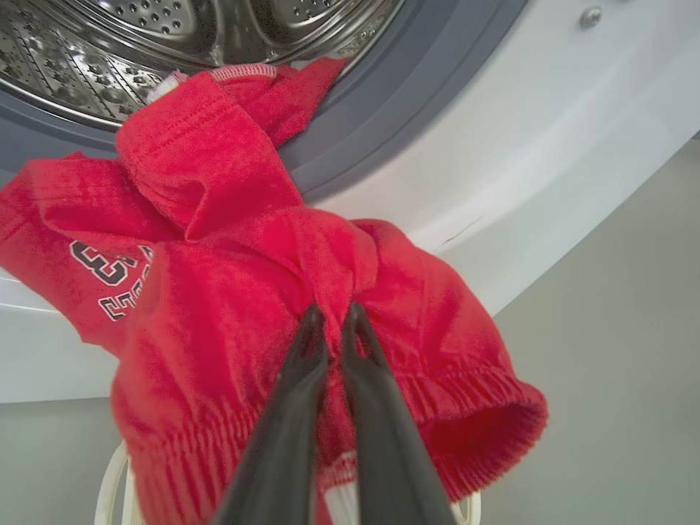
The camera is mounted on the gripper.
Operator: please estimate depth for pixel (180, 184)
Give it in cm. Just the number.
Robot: 15.4
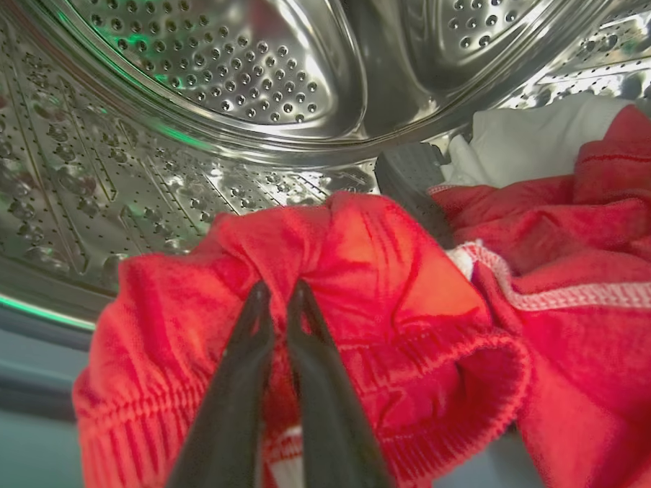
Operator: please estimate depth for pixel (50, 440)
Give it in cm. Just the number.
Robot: 10.5
